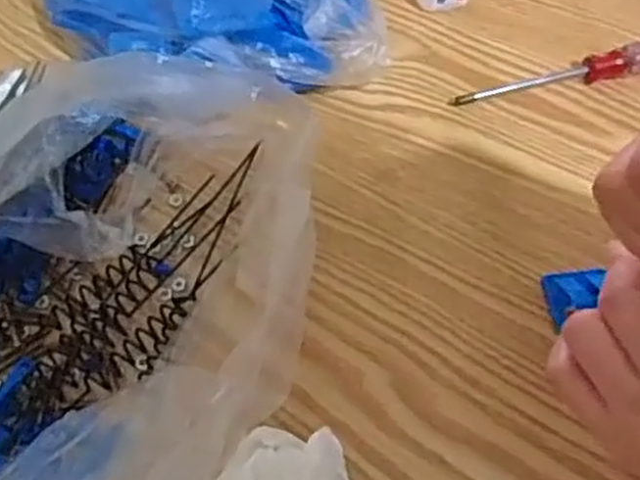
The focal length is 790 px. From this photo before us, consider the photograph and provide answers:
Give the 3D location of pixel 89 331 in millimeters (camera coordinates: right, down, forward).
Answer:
(-109, 43, 362)

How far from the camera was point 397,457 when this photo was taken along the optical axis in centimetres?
35.4

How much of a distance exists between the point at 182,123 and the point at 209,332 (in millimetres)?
117

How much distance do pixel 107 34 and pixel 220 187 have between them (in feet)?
0.355

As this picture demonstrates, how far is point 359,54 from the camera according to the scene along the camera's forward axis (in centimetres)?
41.3

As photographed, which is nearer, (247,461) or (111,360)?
(247,461)

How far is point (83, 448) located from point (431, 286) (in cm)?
17.9

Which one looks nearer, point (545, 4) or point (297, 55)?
point (297, 55)

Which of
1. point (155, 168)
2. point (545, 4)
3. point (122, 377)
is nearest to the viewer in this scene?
point (122, 377)

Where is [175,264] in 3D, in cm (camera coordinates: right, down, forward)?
(-7.3, 1.2, 38.8)

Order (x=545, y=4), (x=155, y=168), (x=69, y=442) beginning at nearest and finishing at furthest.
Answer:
(x=69, y=442), (x=155, y=168), (x=545, y=4)

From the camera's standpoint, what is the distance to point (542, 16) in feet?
1.574

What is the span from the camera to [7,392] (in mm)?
350

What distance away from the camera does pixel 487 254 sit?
40.3 cm

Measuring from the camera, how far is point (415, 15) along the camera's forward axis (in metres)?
0.472

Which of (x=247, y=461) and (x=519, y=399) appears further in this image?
(x=519, y=399)

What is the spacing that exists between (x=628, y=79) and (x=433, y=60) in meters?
0.106

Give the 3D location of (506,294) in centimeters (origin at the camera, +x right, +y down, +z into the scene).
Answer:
(8.8, 2.6, 39.3)

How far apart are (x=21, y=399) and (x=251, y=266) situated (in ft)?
0.407

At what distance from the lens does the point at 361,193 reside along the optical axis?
1.361ft

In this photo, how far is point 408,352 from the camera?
37.6 cm

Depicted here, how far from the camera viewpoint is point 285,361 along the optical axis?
0.369m

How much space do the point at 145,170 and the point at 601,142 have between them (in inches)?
9.53
